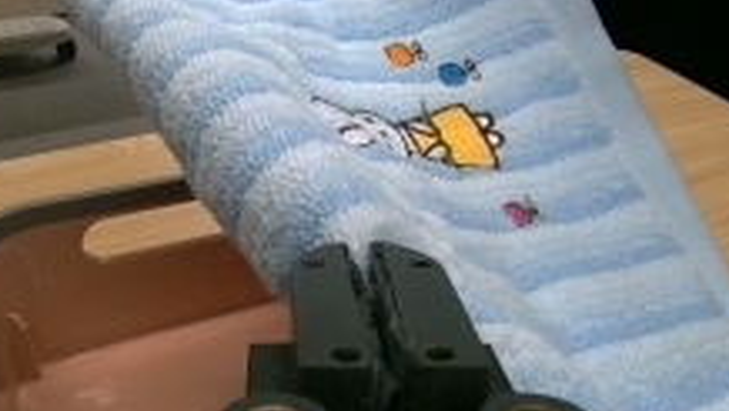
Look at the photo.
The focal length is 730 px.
more distant of the point at (71, 208) / the point at (486, 409) = the point at (71, 208)
the point at (18, 359) distance from the point at (486, 409) = 298 millimetres
Distance (the point at (85, 45), the point at (155, 395)) = 1818 millimetres
proximity winner the point at (600, 101) vs the point at (18, 359) = the point at (600, 101)
farthest of the point at (85, 45) and the point at (155, 395) = the point at (85, 45)
the point at (533, 35) observed depth = 212 millimetres
dist the point at (71, 208) to the point at (600, 101) = 219 millimetres
